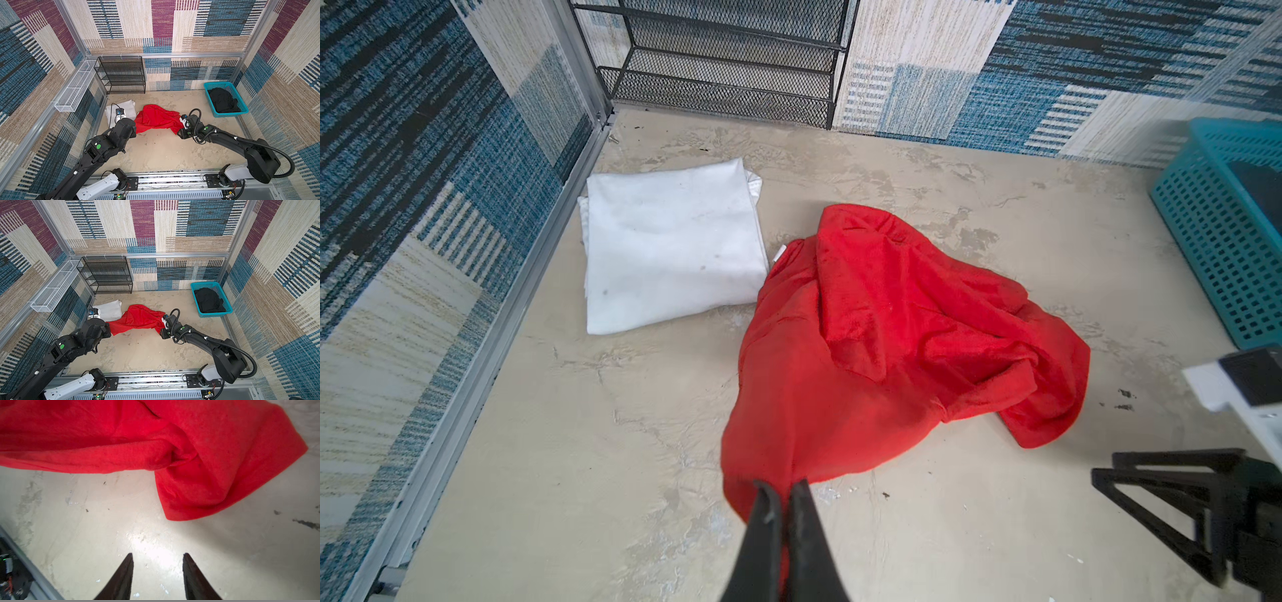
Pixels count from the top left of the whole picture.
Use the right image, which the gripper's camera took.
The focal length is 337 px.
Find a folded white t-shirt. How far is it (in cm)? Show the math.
Pixel: (673, 249)
Edges: (586, 256), (761, 236)
Apparent size = √((761 - 586)² + (256 - 236)²) = 176 px
Physical size ≈ 22.2 cm
Distance from the camera = focal length · physical size / apparent size = 337 · 22.2 / 176 = 42.5 cm
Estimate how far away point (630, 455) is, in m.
0.350
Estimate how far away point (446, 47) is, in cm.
35.7
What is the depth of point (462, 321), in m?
0.412
